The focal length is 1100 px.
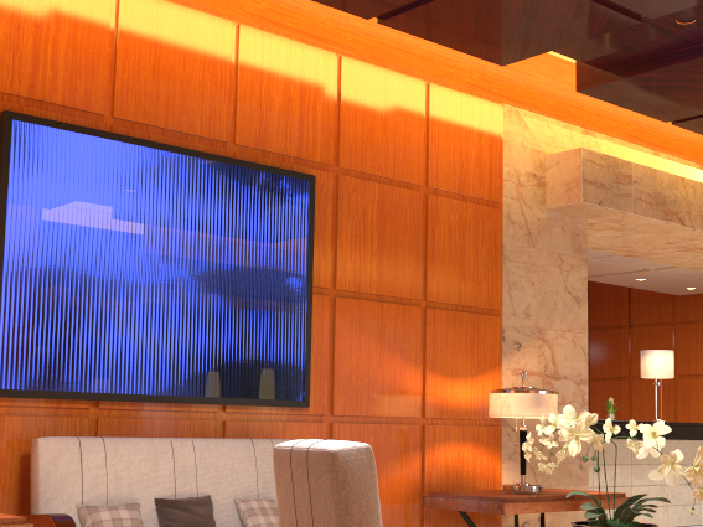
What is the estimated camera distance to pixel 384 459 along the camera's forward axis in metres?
7.14

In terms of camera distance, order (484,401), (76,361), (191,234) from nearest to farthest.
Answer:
(76,361), (191,234), (484,401)

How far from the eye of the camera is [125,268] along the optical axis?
603cm

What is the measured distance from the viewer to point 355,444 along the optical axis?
284 centimetres

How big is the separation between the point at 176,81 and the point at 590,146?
3.91 m

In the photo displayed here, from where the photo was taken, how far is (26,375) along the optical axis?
561cm

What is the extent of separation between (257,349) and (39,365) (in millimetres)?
1349

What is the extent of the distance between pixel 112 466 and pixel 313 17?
3.20 m

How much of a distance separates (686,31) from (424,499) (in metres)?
3.34

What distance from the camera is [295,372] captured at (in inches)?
263

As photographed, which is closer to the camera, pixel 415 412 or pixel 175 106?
pixel 175 106

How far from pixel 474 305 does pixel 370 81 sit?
1.75 meters

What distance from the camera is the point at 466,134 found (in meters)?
7.96

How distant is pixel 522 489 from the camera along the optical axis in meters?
6.98

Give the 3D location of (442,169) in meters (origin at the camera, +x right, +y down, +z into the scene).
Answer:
(0.64, -0.66, 7.76)

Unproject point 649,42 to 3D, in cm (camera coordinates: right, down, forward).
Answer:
(182, -135, 669)

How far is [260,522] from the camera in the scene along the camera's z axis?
5896mm

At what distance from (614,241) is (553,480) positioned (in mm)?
2575

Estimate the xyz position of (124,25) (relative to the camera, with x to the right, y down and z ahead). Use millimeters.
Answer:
(-1267, -1331, 6251)

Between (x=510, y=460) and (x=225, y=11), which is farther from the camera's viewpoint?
(x=510, y=460)

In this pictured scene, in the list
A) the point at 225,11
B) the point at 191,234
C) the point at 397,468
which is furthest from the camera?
the point at 397,468

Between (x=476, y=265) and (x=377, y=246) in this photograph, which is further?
(x=476, y=265)

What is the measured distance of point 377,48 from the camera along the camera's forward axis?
24.7 feet
